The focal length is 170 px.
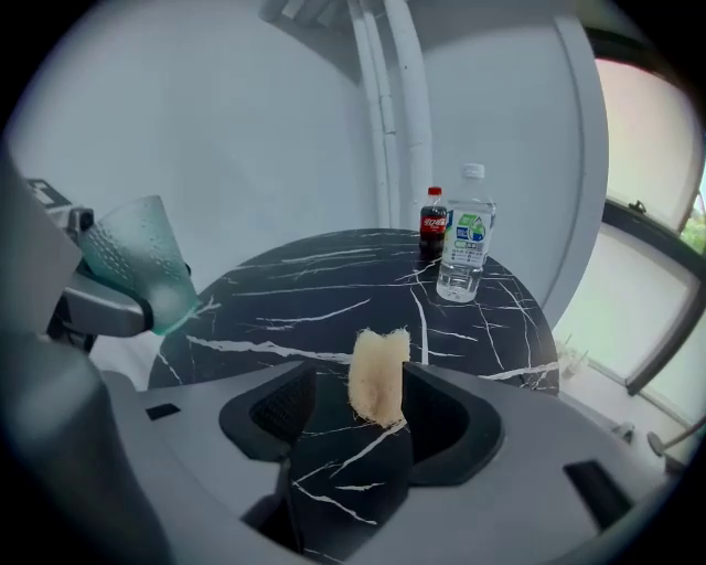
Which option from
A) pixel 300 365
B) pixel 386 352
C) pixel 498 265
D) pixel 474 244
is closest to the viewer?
pixel 300 365

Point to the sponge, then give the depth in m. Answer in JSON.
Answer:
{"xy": [378, 376], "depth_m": 0.138}

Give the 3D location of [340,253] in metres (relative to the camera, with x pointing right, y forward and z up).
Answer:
(-0.042, 0.472, 0.083)

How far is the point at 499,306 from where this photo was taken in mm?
217

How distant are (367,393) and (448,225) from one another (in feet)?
0.71

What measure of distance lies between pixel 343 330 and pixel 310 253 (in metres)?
0.34

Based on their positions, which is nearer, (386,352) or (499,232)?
(386,352)

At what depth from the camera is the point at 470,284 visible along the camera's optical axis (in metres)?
0.22

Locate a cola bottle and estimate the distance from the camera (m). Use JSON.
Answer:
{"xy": [434, 223], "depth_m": 0.329}

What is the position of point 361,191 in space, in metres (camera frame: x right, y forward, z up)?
(0.039, 0.934, 0.550)

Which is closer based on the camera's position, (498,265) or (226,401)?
(226,401)

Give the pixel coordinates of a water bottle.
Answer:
[464, 252]

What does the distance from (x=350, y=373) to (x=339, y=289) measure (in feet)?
0.60

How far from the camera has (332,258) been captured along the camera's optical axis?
1.458 ft

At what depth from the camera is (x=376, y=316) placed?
243mm

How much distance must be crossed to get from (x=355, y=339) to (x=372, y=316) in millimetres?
48

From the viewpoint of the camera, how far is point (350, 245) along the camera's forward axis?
0.52m

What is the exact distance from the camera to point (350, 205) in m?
0.93

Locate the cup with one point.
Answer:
(137,265)

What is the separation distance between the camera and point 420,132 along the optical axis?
429 millimetres

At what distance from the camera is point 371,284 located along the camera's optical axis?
0.32m
